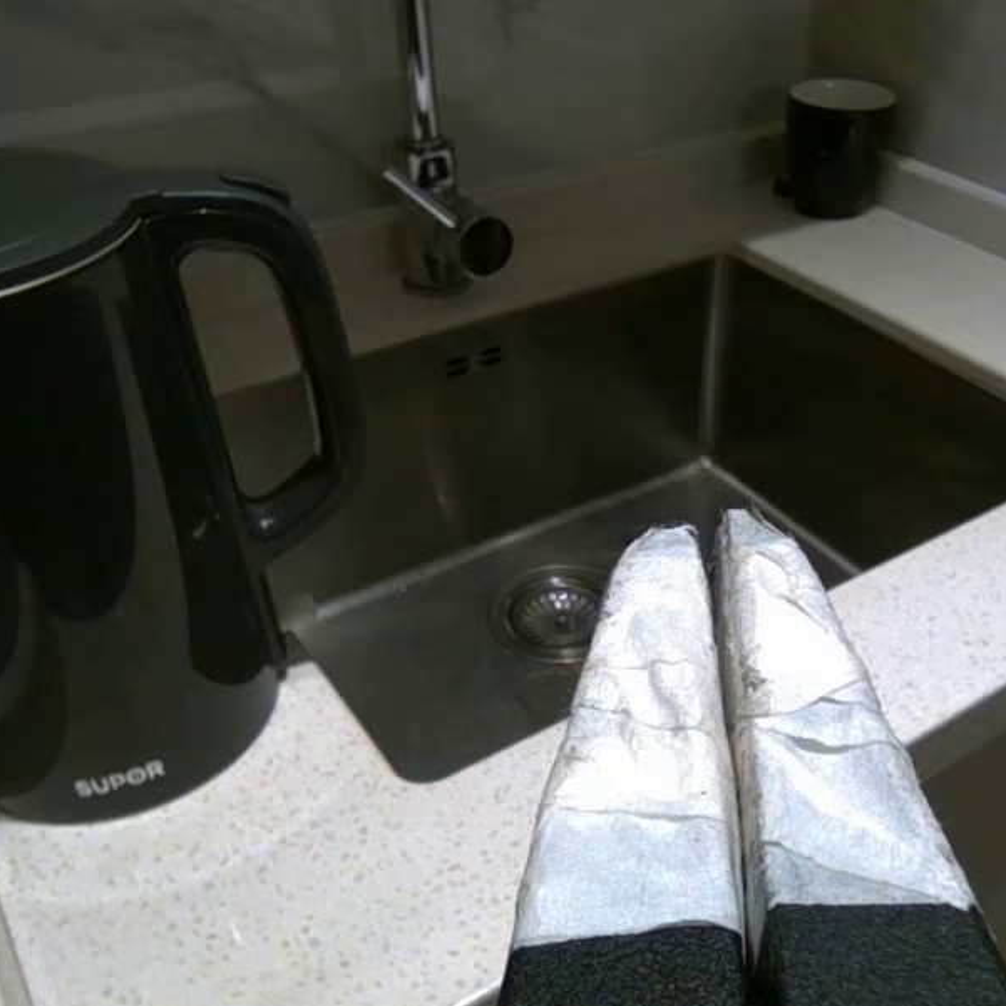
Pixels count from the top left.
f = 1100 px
Input: will need to grip the small black cup at (834, 106), how wide is it
(a) 1.4 inches
(b) 3.1 inches
(c) 6.6 inches
(d) 0.7 inches
Output: (b) 3.1 inches
Input: How much does the small black cup at (834, 106) measure along its longest side?
(a) 2.8 inches
(b) 4.5 inches
Output: (b) 4.5 inches
